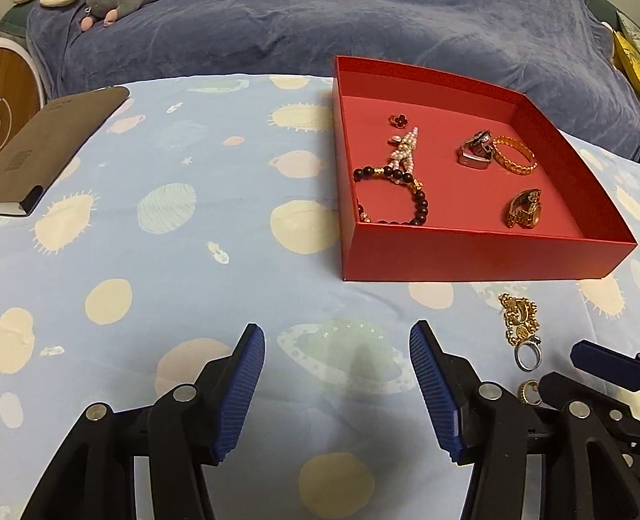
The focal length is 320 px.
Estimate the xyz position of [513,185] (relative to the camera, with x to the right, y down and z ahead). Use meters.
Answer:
(0.183, -0.070, 0.258)

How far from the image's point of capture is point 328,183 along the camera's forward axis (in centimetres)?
23.4

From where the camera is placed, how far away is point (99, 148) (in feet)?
0.824

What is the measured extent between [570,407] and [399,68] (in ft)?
1.111

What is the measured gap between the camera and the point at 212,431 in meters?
0.069

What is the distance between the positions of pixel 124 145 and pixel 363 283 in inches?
10.16

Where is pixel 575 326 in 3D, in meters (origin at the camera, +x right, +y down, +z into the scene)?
(0.184, 0.050, 0.174)

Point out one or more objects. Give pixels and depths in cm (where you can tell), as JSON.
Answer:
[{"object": "red open box", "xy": [466, 256], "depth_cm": 16.7}, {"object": "silver ring", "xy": [528, 355]}, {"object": "blue blanket", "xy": [337, 8], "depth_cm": 64.3}, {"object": "earring", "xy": [520, 318], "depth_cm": 17.8}, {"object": "brown notebook", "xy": [43, 152]}]

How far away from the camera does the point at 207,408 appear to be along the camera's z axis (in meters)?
0.075

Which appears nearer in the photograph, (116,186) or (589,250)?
(589,250)

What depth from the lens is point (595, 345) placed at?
12.9 cm

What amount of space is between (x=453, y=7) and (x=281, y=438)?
1.246 meters

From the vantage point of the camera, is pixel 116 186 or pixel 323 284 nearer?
pixel 323 284

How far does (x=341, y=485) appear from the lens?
0.120m

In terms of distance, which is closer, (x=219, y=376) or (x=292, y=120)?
(x=219, y=376)

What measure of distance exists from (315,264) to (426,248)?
2.61 inches

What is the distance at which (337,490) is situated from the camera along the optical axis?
0.389ft

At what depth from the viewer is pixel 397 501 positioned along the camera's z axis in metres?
0.115
